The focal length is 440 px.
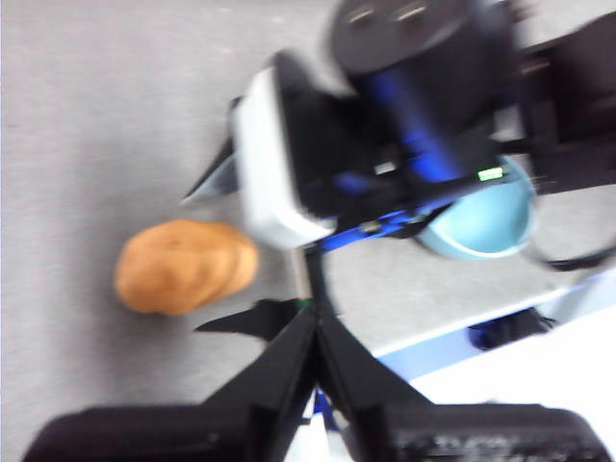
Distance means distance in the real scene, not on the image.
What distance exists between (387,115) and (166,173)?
0.251 m

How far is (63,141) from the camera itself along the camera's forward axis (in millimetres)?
350

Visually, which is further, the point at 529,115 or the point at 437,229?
the point at 437,229

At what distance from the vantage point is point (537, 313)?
41.8 centimetres

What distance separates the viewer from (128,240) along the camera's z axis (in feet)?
1.099

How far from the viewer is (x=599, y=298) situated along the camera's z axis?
0.445 metres

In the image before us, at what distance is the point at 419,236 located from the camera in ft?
1.292

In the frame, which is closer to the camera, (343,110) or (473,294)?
(343,110)

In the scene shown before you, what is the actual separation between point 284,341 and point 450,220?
353 mm

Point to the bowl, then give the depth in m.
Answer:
[486, 221], 0.422 m

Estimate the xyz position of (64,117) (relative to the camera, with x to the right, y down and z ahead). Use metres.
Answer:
(-0.204, -0.093, 0.357)

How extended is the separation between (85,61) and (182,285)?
0.239 m

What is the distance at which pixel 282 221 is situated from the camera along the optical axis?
0.168 m

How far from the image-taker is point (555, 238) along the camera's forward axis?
1.498 ft

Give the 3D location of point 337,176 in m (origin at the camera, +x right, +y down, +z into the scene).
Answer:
(0.009, -0.023, 0.180)

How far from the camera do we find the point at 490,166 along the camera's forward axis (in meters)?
0.193

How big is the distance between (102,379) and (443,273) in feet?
0.948
